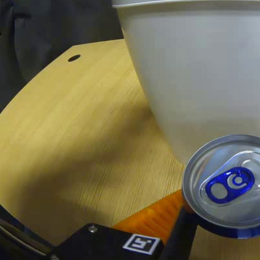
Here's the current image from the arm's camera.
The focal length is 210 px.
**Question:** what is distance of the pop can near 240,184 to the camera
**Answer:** 99 millimetres.

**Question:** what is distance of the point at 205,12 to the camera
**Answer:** 98 millimetres.

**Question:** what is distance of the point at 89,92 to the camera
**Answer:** 421 millimetres.

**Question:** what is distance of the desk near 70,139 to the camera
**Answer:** 342 millimetres.

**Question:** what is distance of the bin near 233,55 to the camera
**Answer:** 111 millimetres.

